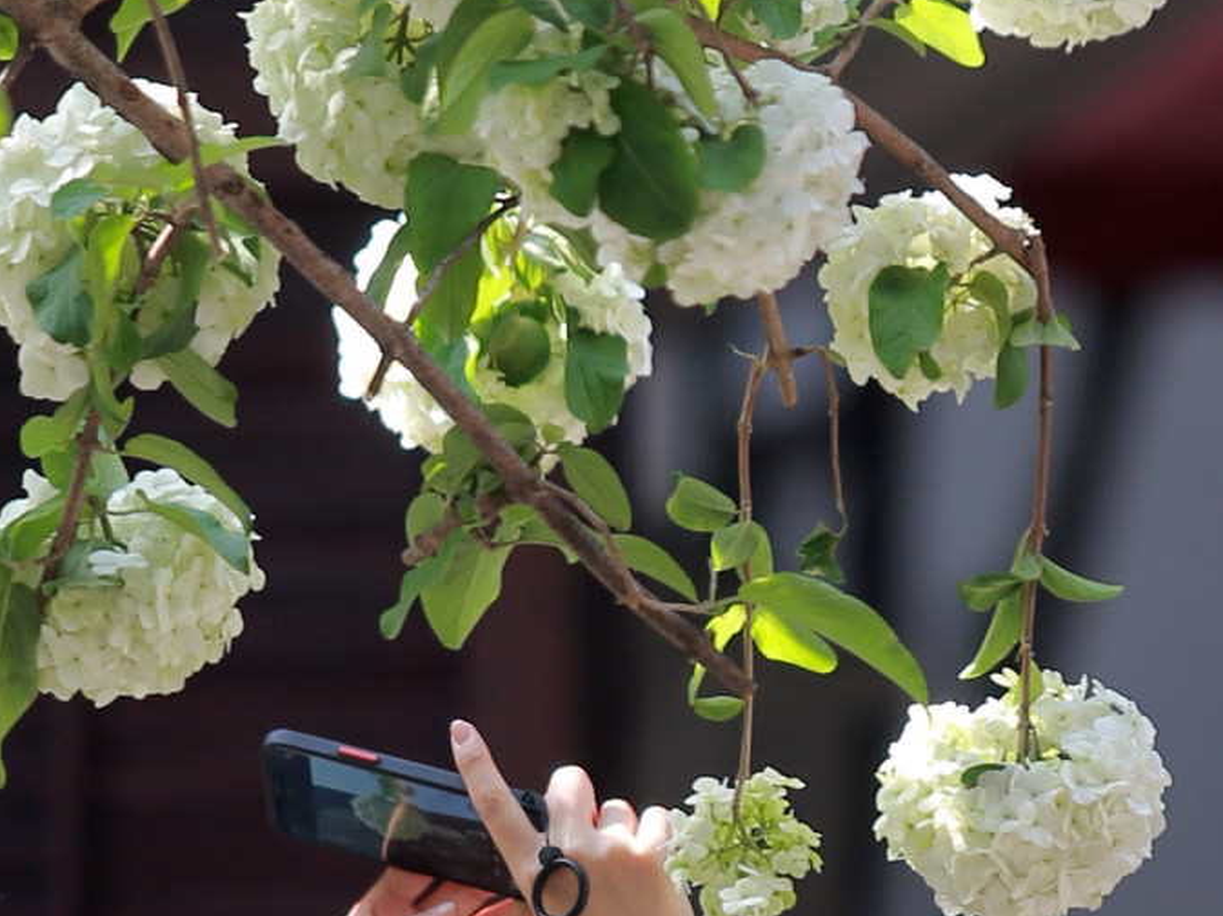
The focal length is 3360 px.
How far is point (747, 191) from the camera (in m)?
1.159
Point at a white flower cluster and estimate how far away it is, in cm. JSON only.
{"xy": [46, 240], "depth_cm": 136.9}
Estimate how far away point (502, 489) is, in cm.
140.8
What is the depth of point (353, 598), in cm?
230.0
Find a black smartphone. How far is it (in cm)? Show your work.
Position in the image: (386, 809)
Endpoints: (262, 764), (513, 878)
Span in the image = √((513 − 262)² + (878 − 764)²) = 276 px
Actual span ≈ 13.8 cm
Depth = focal length × actual span / span in the image = 3360 × 13.8 / 276 = 168.0 cm
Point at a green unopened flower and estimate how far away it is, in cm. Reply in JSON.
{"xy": [742, 853], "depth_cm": 137.8}
